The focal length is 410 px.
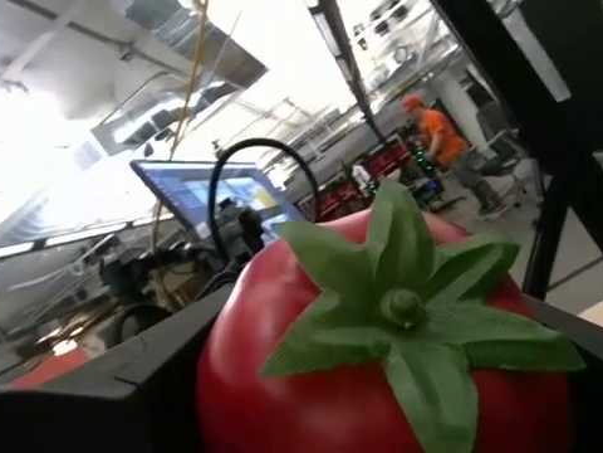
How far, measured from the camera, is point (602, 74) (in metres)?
3.179

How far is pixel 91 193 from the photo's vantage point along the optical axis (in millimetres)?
4736

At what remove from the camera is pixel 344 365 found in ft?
0.204

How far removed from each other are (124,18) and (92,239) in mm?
2907

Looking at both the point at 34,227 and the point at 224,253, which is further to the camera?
the point at 34,227

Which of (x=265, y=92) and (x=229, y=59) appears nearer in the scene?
(x=229, y=59)

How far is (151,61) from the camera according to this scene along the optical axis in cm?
377.1

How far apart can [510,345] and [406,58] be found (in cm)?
557.9

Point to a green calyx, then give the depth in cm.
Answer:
(401, 302), 6.5 cm

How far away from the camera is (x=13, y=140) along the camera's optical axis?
147.40 inches

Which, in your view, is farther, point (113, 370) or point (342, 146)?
point (342, 146)

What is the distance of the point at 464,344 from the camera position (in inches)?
2.45

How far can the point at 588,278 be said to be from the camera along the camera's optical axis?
229.2 cm

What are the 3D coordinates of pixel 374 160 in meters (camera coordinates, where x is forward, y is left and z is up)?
(5.110, -0.936, 0.833)

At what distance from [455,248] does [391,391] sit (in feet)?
0.099

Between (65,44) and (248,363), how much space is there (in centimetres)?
390.9

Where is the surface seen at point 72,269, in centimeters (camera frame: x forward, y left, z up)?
(551.7, 299.8, -57.1)

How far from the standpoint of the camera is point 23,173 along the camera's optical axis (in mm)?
4087
